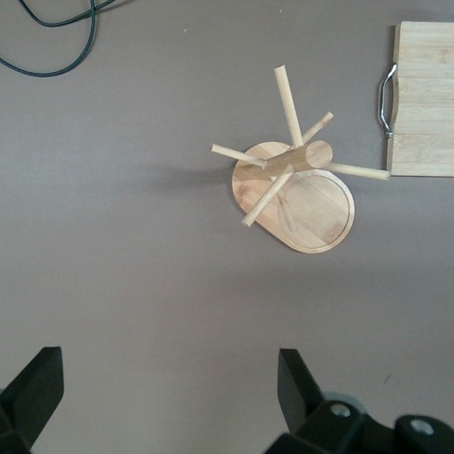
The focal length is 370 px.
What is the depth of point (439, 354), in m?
0.64
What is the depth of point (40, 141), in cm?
59.5
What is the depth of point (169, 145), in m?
0.60
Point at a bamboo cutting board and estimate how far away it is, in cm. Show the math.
Location: (427, 147)
Endpoints: (440, 23), (440, 175)
Size in pixels = 175 - 23 = 152 px
Real size ≈ 23.7 cm
Distance = focal length × real size / size in pixels = 370 × 23.7 / 152 = 57.7 cm
